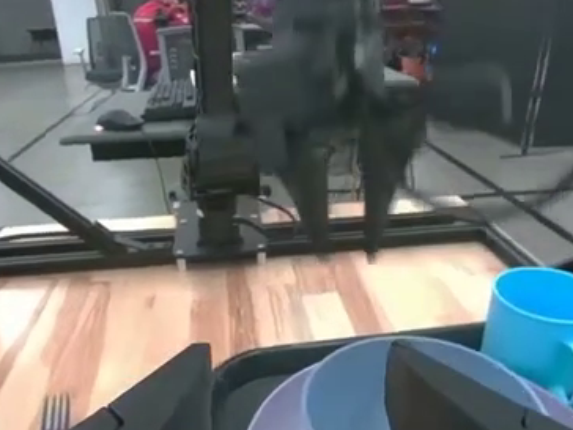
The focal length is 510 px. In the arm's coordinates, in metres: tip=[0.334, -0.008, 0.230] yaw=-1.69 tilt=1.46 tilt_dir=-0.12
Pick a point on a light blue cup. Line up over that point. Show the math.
Light blue cup: at (547, 325)
Spot straight below the gripper: below the picture
Error right in the picture ≈ 0.213 m
Error up in the picture ≈ 0.236 m
Picture right, in the arm's axes = (cos(yaw), sin(yaw)) = (cos(-1.69), sin(-1.69)) = (-0.119, -0.993)
Picture up, in the arm's axes = (-sin(yaw), cos(yaw)) = (0.993, -0.119)
Move = error right × picture right + error up × picture up = 0.213 × (-0.119, -0.993) + 0.236 × (0.993, -0.119) = (0.209, -0.240) m
Target = tip + move = (0.334, -0.008) + (0.209, -0.240) = (0.543, -0.248) m
Length of the move = √(0.209² + (-0.240)²) = 0.318 m
Lined up already (within 0.02 m)? 0.318 ≥ 0.02, so no
